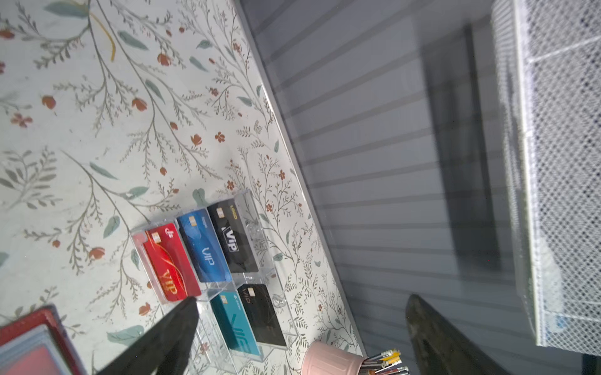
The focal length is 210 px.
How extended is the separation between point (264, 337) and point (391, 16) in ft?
1.546

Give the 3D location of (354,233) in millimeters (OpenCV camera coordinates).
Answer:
(131, 104, 519)

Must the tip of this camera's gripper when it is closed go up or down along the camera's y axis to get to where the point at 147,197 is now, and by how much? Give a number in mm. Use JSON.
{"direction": "up", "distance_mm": 40}

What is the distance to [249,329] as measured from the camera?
0.253m

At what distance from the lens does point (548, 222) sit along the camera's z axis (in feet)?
0.713

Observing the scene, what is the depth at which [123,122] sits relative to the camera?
246 mm

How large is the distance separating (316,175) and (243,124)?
0.685ft

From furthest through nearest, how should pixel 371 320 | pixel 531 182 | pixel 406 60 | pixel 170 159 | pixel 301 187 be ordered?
pixel 371 320 > pixel 301 187 > pixel 406 60 > pixel 170 159 > pixel 531 182

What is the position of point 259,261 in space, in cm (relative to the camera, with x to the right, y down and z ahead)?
(-5.0, 8.3, 25.2)

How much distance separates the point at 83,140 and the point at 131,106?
62 millimetres

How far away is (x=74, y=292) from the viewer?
20.0 centimetres

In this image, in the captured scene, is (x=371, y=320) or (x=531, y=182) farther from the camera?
(x=371, y=320)

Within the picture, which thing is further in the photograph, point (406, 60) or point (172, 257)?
point (406, 60)

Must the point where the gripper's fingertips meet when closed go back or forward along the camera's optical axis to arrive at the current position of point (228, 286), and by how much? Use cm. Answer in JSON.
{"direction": "forward", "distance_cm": 15.6}

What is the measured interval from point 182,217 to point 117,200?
69mm

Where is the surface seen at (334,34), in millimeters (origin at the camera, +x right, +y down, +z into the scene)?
(59, -253, 372)

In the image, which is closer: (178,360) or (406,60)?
(178,360)

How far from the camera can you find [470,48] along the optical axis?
0.289 metres

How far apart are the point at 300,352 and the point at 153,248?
346 mm

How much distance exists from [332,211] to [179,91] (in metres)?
0.388

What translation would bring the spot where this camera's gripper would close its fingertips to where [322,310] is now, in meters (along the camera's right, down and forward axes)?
(0.052, 0.218, 0.401)

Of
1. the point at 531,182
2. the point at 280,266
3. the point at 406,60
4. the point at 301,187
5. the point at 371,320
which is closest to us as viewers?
the point at 531,182

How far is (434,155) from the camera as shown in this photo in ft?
1.193

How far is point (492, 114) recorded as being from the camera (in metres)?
0.304

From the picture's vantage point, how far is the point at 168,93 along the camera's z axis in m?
0.289

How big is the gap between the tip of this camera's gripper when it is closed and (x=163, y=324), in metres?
0.052

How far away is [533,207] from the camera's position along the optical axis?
0.217 meters
